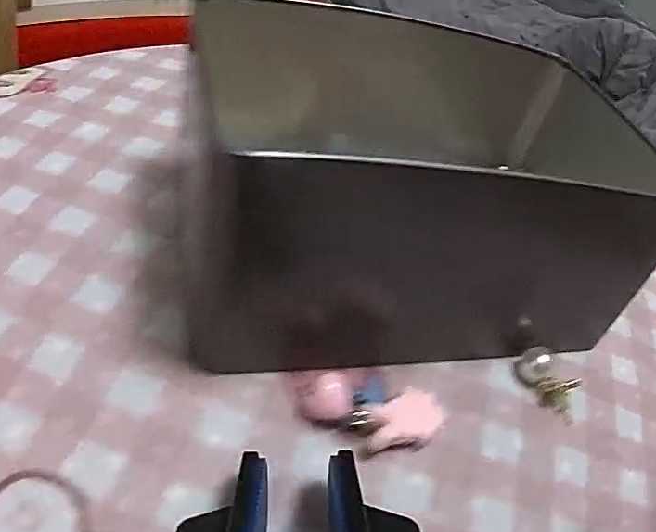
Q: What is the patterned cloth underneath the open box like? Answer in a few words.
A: Pink and white checked cloth
Q: Find the distance between the metal box at <424, 237> and the camera.
A: 12.6 centimeters
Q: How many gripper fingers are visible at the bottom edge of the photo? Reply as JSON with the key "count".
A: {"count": 2}
Q: Range to pixel <104, 412>?
A: 12.7 centimeters
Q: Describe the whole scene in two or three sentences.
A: A large, dark grey open box stands on a pink and white checked cloth, with some small pink and blue items and a gold-coloured trinket near its front edge. Two dark gripper fingers reach in from the bottom of the view. Behind the box there is rumpled grey fabric, and a red area shows at the upper left.
